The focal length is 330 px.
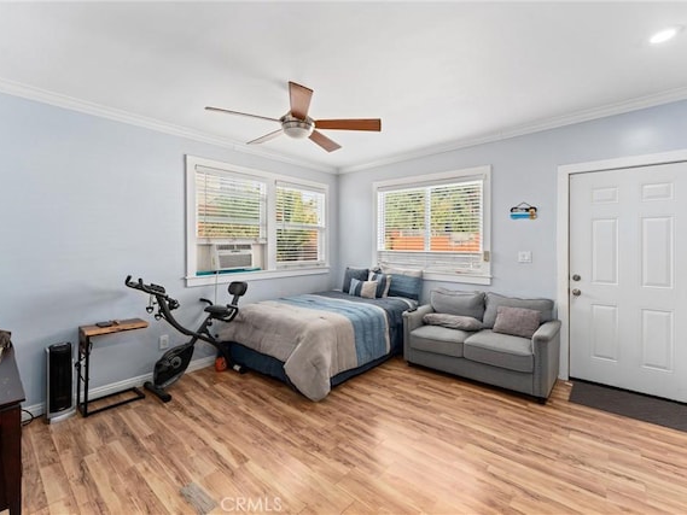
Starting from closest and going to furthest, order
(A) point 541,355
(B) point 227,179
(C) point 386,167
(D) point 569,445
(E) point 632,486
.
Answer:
(E) point 632,486
(D) point 569,445
(A) point 541,355
(B) point 227,179
(C) point 386,167

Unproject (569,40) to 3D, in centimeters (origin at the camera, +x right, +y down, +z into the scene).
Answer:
(141, -135, 200)

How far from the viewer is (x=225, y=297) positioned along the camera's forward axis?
4032 millimetres

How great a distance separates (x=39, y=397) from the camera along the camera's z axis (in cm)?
283

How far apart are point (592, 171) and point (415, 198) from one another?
200 cm

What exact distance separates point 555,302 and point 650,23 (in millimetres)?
2359

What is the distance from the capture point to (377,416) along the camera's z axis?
268cm

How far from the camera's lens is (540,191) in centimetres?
340

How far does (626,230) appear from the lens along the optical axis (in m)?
2.92

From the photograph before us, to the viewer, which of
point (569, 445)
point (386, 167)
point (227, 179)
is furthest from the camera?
point (386, 167)

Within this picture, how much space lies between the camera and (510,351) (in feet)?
9.48

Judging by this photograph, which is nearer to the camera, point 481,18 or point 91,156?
point 481,18

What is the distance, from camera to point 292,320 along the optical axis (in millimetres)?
3226

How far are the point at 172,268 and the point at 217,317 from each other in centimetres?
72

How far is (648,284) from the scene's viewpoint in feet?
9.30

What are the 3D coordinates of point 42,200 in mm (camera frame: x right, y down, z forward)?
(-2433, -460, 2814)

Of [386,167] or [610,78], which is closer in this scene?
[610,78]

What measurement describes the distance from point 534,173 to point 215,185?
3.55 meters

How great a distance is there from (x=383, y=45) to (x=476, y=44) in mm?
587

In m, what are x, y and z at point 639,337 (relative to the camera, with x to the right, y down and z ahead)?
(2.69, 0.72, 2.89)

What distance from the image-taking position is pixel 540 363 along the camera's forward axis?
9.03ft

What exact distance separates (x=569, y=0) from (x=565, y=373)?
3.14m

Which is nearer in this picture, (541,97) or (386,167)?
(541,97)
